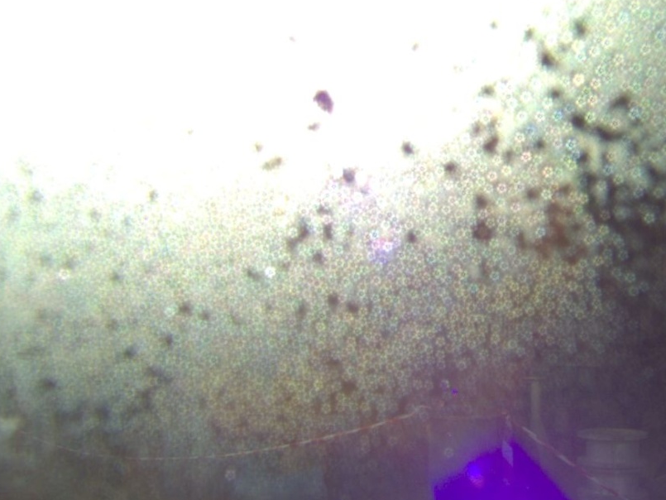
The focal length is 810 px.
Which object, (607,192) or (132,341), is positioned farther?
(607,192)

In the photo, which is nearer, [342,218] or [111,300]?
[111,300]

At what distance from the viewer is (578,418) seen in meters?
9.22

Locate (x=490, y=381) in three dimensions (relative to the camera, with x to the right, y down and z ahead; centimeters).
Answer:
(179, 143, 901)

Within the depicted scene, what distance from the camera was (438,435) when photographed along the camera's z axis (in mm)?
7564

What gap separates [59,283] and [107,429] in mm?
3502

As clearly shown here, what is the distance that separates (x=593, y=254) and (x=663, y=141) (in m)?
5.49

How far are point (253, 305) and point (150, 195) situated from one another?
53.1 ft

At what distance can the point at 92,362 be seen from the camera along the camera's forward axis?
343 inches

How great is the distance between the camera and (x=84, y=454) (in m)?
7.97

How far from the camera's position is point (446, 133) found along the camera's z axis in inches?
579

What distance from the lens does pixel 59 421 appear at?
776cm

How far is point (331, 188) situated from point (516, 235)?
4947 millimetres

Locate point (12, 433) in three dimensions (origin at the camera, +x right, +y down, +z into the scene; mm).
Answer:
(-2957, 1653, 7824)

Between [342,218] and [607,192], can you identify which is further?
[342,218]

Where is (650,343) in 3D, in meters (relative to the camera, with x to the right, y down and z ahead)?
(6.52, 1.84, 16.04)

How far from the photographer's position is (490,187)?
58.0ft

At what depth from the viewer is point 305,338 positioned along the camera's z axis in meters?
11.3

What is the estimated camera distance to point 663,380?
13.6 metres

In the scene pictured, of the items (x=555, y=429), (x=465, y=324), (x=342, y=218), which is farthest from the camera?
(x=342, y=218)

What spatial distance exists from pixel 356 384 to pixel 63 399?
3.28 metres

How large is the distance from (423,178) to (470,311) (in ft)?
11.8

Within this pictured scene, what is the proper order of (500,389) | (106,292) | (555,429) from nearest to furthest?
(555,429)
(500,389)
(106,292)
